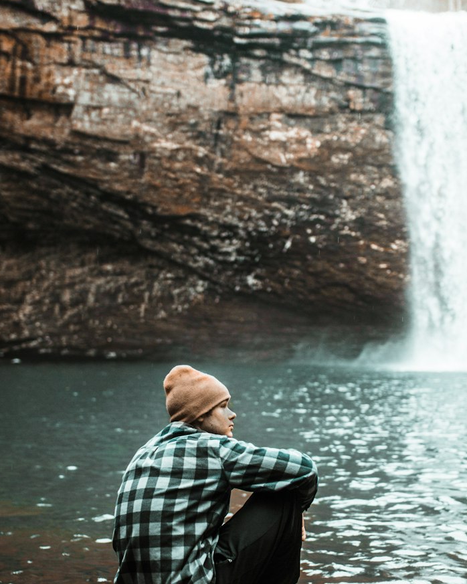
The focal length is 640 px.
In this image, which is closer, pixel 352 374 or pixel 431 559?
pixel 431 559

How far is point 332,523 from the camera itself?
542 centimetres

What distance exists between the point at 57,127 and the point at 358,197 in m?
8.92

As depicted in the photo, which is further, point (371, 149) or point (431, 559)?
point (371, 149)

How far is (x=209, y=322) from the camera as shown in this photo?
2176 centimetres

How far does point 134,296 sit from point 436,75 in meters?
11.6

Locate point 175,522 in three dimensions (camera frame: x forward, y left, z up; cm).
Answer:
(252, 23, -90)

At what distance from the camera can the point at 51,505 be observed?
6.01 meters

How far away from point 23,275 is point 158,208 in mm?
5032

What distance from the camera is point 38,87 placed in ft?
54.9

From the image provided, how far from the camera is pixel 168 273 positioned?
20.8 m

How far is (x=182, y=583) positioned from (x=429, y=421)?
8471 mm

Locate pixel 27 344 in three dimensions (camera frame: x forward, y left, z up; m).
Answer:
(20.59, 6.62, -1.69)

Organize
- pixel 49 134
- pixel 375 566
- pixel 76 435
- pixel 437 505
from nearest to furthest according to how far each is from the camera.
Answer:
pixel 375 566 → pixel 437 505 → pixel 76 435 → pixel 49 134

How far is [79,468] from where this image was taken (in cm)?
741

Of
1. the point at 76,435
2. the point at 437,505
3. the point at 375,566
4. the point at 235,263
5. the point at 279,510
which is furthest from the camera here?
the point at 235,263

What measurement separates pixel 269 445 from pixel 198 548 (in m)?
5.83

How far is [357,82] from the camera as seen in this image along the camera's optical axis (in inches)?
727

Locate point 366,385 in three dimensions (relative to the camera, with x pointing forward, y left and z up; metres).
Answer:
(15.23, -3.13, -2.20)

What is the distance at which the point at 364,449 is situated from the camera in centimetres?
833

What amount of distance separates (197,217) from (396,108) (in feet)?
22.1

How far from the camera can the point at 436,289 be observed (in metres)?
20.6

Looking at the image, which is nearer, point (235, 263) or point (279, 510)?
point (279, 510)
